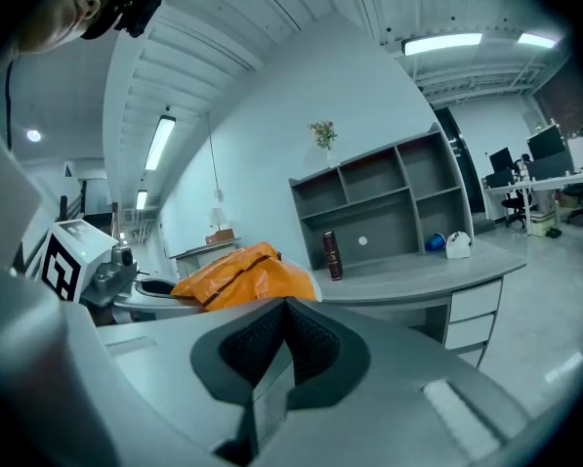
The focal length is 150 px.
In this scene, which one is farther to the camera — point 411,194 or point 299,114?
point 299,114

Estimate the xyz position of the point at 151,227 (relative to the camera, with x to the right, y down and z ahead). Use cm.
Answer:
(-453.2, -17.2, 369.6)

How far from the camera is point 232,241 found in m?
1.04

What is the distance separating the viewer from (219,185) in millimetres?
1539

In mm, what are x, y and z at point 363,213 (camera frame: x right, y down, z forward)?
(427, -116, 818)

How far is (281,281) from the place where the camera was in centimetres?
14.8

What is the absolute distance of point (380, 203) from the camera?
0.76 m

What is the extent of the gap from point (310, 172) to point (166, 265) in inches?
198.69

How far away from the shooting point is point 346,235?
0.90 m

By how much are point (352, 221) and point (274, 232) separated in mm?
612

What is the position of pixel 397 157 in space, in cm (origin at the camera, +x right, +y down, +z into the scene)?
(52.1, -36.4, 58.1)

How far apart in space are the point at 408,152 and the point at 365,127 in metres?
0.29

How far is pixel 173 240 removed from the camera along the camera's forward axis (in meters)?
2.83

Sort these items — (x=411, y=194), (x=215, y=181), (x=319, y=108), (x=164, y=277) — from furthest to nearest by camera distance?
(x=215, y=181) → (x=319, y=108) → (x=411, y=194) → (x=164, y=277)

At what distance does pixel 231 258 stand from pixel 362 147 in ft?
3.10

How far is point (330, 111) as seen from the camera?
0.80 metres

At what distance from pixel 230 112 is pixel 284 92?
2.443 feet

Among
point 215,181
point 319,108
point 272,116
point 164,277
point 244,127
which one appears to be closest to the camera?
point 164,277

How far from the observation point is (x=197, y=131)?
171.7 cm

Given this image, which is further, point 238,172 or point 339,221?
point 238,172

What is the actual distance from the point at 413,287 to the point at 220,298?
0.56m

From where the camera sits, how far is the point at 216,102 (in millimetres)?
1421

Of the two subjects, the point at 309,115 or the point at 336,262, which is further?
the point at 309,115
